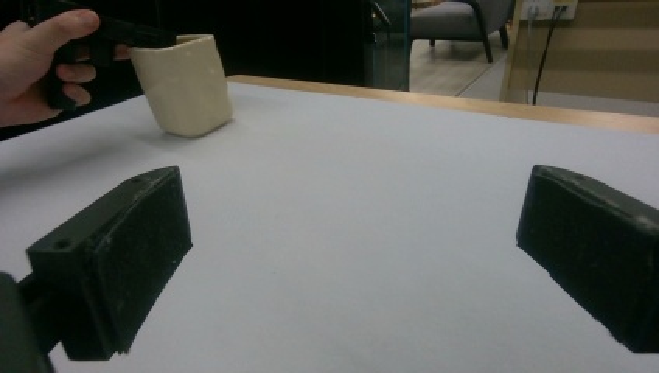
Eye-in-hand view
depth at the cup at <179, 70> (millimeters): 377
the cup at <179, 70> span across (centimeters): 9.5
